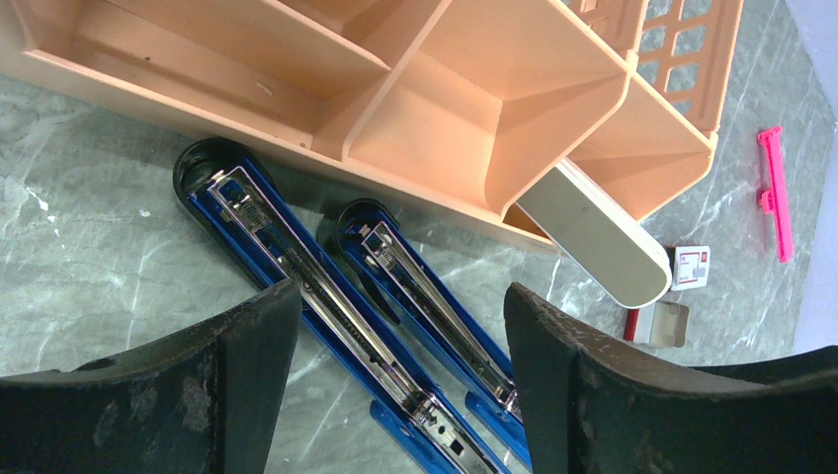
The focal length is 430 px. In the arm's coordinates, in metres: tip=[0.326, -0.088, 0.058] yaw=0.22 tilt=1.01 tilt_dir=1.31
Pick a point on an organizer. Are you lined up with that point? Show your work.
Organizer: at (426, 99)
Where the gripper would land if lowered straight down: (354, 278)
Error right in the picture ≈ 0.027 m
Error up in the picture ≈ 0.075 m
Picture right, in the arm's axes = (cos(yaw), sin(yaw)) = (cos(0.22), sin(0.22)) = (0.976, 0.218)
Picture up, in the arm's axes = (-sin(yaw), cos(yaw)) = (-0.218, 0.976)
Move = error right * picture right + error up * picture up = 0.027 * (0.976, 0.218) + 0.075 * (-0.218, 0.976) = (0.010, 0.079) m
Target = tip + move = (0.326, -0.088) + (0.010, 0.079) = (0.336, -0.009) m
Distance to move = sqrt(0.010^2 + 0.079^2) = 0.080 m
Lined up (within 0.02 m)? 0.080 >= 0.02, so no
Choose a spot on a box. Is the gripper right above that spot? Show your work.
Box: at (655, 323)
Where the gripper would land if lowered straight down: (354, 278)
Error right in the picture ≈ 0.289 m
Error up in the picture ≈ -0.059 m
Picture right, in the arm's axes = (cos(yaw), sin(yaw)) = (cos(0.22), sin(0.22)) = (0.976, 0.218)
Picture up, in the arm's axes = (-sin(yaw), cos(yaw)) = (-0.218, 0.976)
Move = error right * picture right + error up * picture up = 0.289 * (0.976, 0.218) + (-0.059) * (-0.218, 0.976) = (0.295, 0.005) m
Target = tip + move = (0.326, -0.088) + (0.295, 0.005) = (0.621, -0.083) m
Distance to move = sqrt(0.295^2 + 0.005^2) = 0.295 m
Lined up (within 0.02 m)? 0.295 >= 0.02, so no
